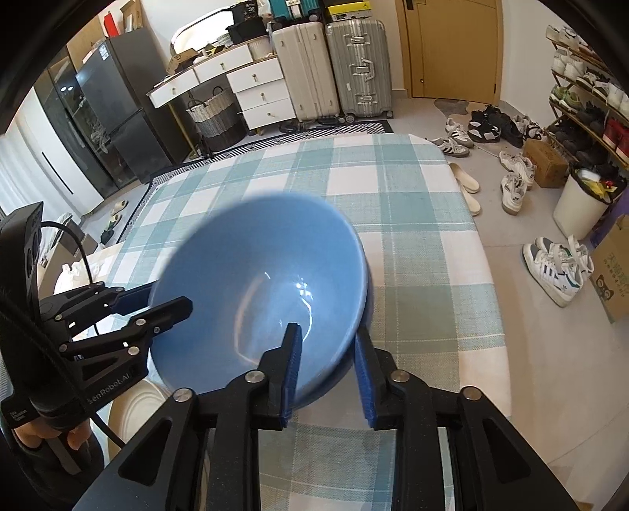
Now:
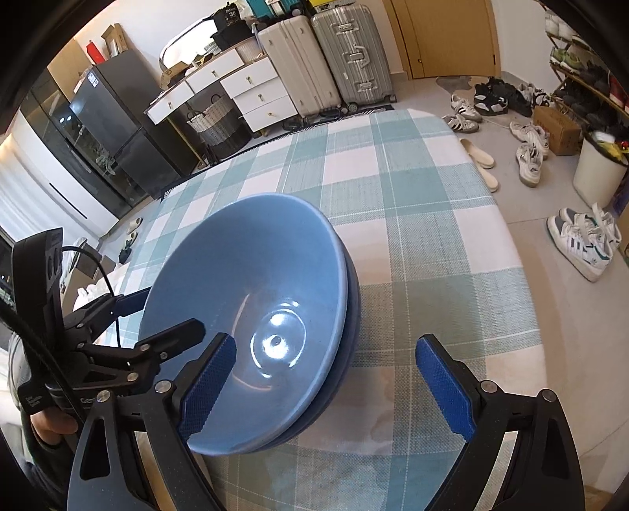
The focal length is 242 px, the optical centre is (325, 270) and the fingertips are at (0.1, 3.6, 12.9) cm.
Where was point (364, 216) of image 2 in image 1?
[363, 228]
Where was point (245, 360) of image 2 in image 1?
[250, 341]
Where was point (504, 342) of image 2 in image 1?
[474, 342]
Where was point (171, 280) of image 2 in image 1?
[184, 265]
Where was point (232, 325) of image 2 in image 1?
[237, 309]
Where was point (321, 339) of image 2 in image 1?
[336, 326]
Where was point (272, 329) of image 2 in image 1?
[279, 315]
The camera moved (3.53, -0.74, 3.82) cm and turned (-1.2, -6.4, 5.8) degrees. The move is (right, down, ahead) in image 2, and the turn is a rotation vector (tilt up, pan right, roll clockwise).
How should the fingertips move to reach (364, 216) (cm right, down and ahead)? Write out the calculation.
In image 1: (363, 228)
Lens distortion: small
Corrected for the turn = (363, 228) rotated by (1.2, 6.4, -5.8) degrees = (387, 217)
Disparity in x = 387 - 364 = 23 px
Pixels from centre = 387 - 325 = 62 px
Depth = (focal length · move right - pixels from centre · move ahead) / disparity = (242 · 3.53 - 62 · 3.82) / 23 = (854.26 - 236.84) / 23 = 617.42 / 23 = 26.8 cm
Right of the camera ≈ 4.4 cm
Down from the camera ≈ -6.2 cm
From the fingertips = (right, down, depth) - fingertips = (4.4, -6.2, 26.8) - (0.1, 3.6, 12.9) = (4.3, -9.8, 13.9) cm
Between the fingers? no
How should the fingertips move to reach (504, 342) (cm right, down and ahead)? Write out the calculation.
In image 1: (474, 342)
Lens distortion: too large to triangulate
Estimated depth ≈ 15.9 cm
Right of the camera ≈ 15.4 cm
Down from the camera ≈ 6.2 cm
From the fingertips = (right, down, depth) - fingertips = (15.4, 6.2, 15.9) - (0.1, 3.6, 12.9) = (15.3, 2.6, 3.0) cm
Between the fingers? no
